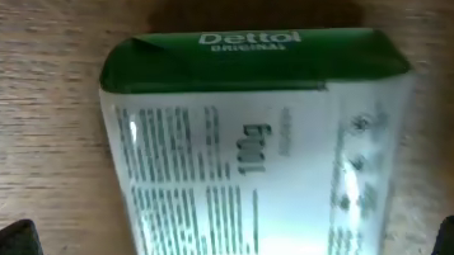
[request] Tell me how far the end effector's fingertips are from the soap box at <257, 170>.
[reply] The gap is 2.8 cm.
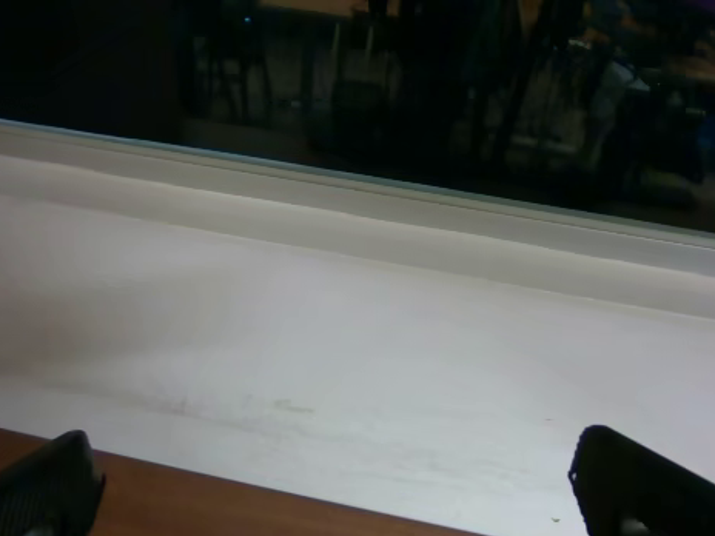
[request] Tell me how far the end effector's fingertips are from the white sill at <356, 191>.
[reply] The gap is 25.8 cm.
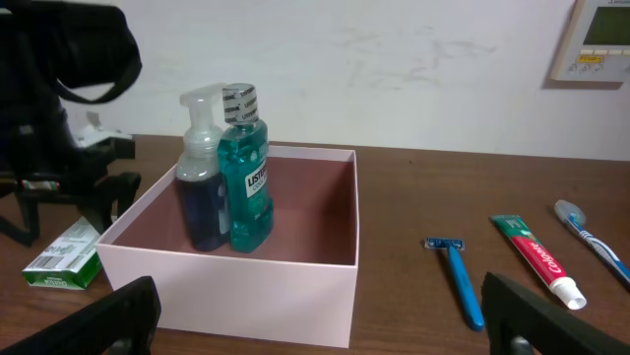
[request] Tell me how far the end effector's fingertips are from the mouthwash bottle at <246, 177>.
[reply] The gap is 22.9 cm.
